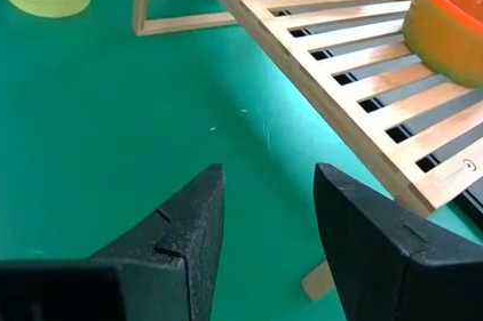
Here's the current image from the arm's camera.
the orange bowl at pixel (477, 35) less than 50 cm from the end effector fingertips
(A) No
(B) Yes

B

